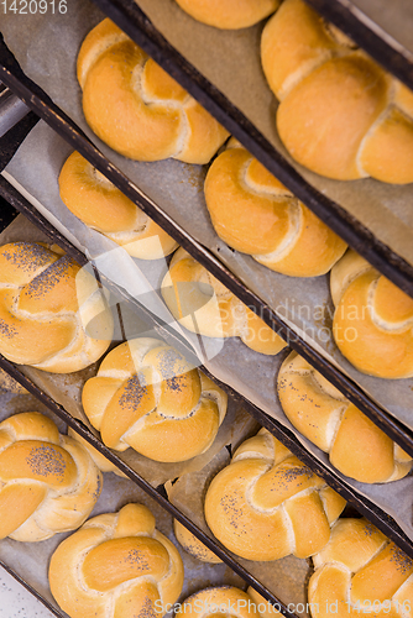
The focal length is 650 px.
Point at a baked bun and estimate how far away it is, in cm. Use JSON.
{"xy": [141, 103], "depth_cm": 39.4}
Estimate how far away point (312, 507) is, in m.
0.524
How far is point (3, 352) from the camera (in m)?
0.536
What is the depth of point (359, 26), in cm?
29.2
